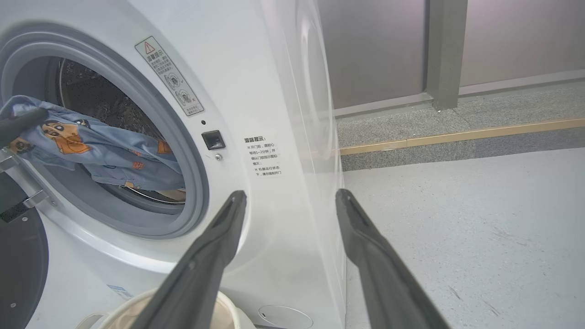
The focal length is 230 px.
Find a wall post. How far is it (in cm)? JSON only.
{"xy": [445, 50], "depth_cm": 89.5}
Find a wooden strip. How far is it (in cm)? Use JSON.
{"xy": [458, 135], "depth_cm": 83.2}
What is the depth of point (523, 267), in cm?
49.6
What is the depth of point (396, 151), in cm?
91.1
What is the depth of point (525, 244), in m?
0.538
